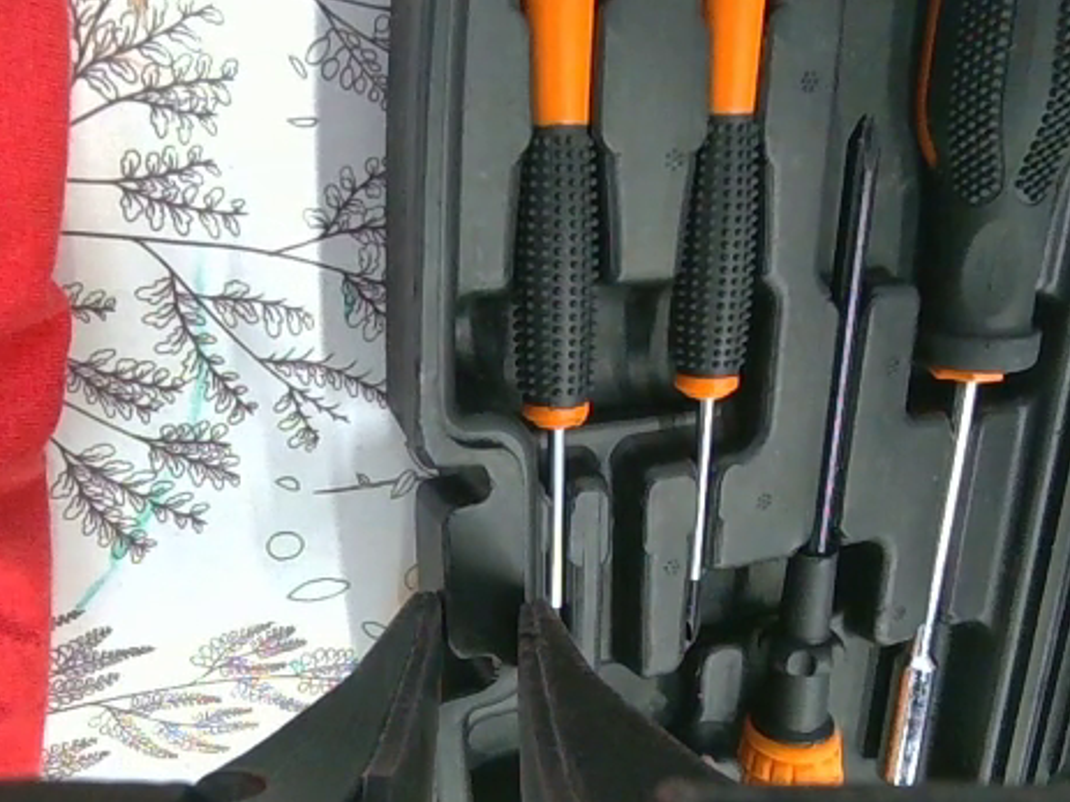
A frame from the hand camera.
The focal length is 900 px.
Could a parallel gripper set to 1.1 inches close around the black ribbed handle at 719,229?
Answer:
Yes.
